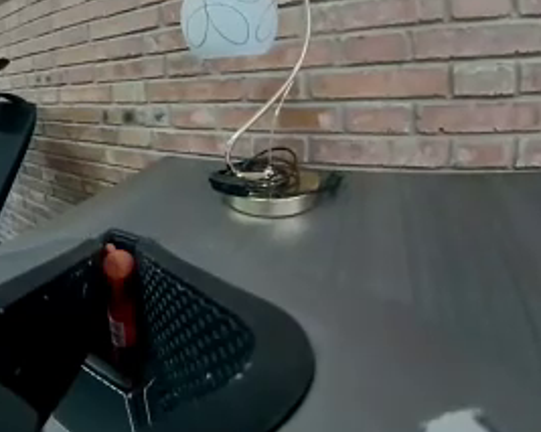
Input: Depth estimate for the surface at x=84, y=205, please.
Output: roughly 45.3 cm
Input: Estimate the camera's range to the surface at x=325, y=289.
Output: roughly 33.6 cm
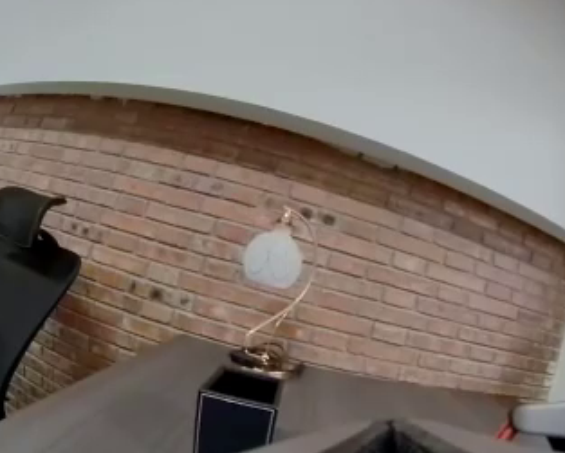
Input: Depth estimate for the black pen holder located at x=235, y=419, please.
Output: roughly 25.4 cm
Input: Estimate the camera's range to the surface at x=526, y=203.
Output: roughly 63.2 cm
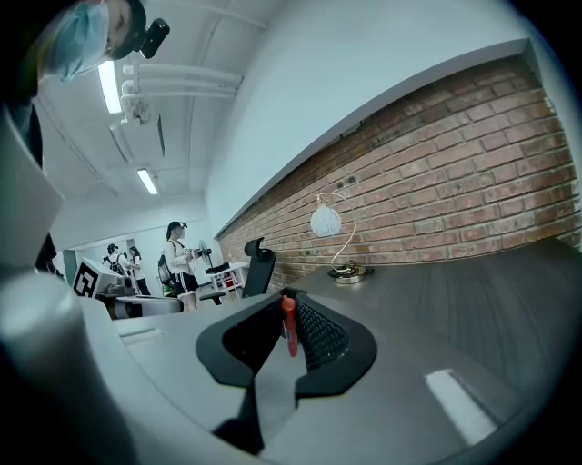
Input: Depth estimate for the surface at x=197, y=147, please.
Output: roughly 213.4 cm
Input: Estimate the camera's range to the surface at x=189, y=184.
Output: roughly 327.5 cm
